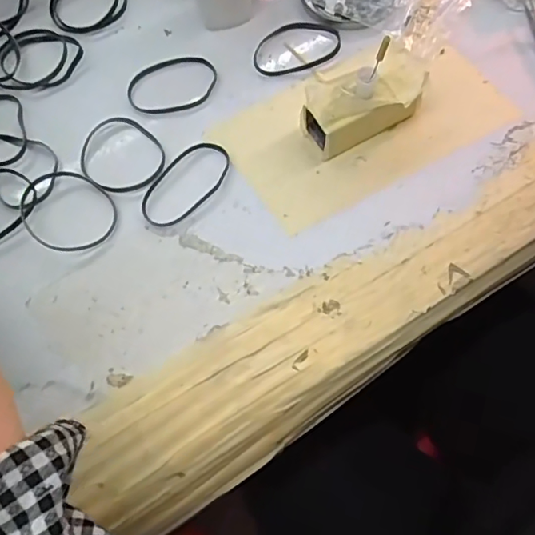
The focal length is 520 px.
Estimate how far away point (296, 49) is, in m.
0.41
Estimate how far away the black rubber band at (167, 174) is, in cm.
36.3
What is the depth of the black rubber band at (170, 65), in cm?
40.1
